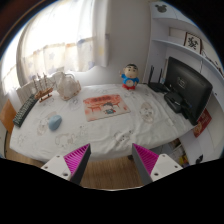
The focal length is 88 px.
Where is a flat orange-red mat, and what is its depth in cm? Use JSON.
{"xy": [103, 106], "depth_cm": 53.8}
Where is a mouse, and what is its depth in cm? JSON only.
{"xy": [55, 123], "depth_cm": 37.7}
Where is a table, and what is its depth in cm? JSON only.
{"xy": [100, 135], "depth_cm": 39.5}
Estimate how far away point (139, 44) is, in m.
0.688
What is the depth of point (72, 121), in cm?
43.5
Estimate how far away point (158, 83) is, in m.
0.828
